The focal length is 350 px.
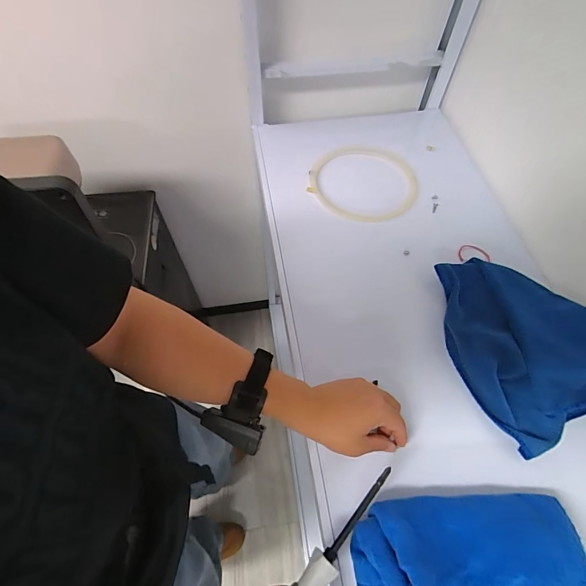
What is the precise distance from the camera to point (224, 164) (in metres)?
0.85

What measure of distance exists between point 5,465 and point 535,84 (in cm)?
90.1

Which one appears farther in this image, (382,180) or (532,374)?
(382,180)

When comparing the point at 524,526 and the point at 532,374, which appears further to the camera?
the point at 532,374

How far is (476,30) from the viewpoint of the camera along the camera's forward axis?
0.63 meters

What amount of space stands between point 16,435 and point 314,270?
44.0 cm

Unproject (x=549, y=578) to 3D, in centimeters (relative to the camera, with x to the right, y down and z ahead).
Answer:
(22.6, 25.1, 31.0)

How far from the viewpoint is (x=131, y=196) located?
2.788 feet

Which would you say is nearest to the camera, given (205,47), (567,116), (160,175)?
(205,47)

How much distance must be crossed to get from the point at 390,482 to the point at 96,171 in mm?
841

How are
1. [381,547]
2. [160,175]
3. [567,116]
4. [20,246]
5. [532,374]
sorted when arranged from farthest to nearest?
[160,175] → [567,116] → [532,374] → [381,547] → [20,246]

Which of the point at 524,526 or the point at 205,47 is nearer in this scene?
the point at 524,526

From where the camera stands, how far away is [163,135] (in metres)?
0.77

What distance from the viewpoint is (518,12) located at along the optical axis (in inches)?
23.16

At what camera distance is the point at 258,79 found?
0.65 metres

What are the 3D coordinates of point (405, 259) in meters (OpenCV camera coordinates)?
(0.177, -0.052, 0.551)

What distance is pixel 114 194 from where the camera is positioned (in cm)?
85.2

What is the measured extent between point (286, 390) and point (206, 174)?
2.207ft

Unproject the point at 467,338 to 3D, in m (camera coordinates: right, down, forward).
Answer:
(0.221, 0.057, 0.444)

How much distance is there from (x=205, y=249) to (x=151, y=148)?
1.311 ft

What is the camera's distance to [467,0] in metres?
0.60

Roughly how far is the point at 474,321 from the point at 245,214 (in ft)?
2.27

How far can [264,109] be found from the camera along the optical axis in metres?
0.71
